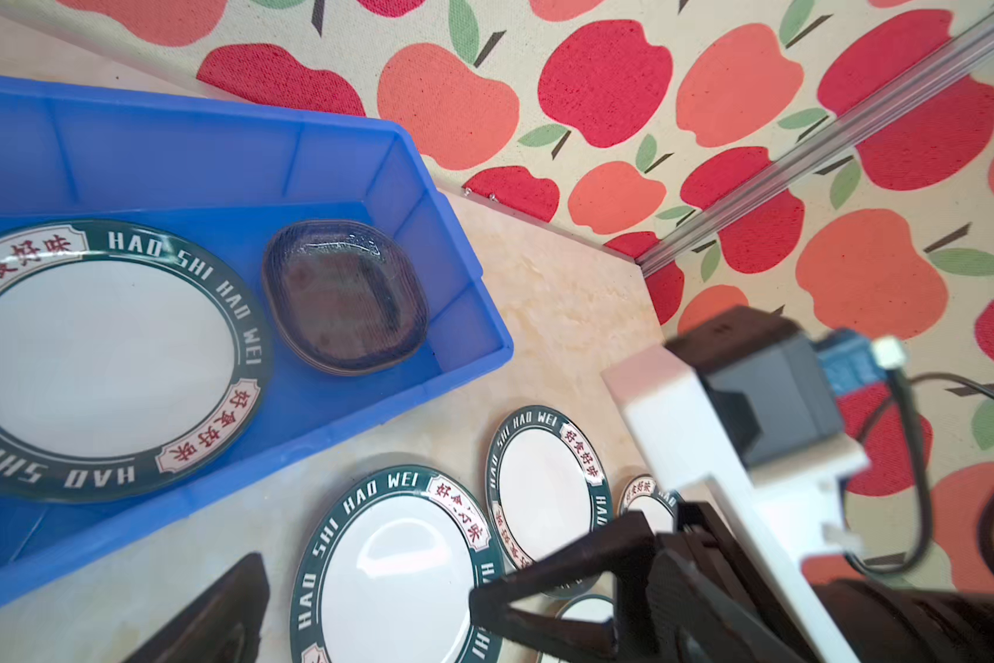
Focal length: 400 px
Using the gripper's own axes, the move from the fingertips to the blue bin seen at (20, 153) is twenty-six centimetres to the left, eight centimetres up and twenty centimetres forward.
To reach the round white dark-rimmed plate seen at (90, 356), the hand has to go left.
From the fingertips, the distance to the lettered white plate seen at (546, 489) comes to thirty-six centimetres.
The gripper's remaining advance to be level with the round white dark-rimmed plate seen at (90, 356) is seventeen centimetres.
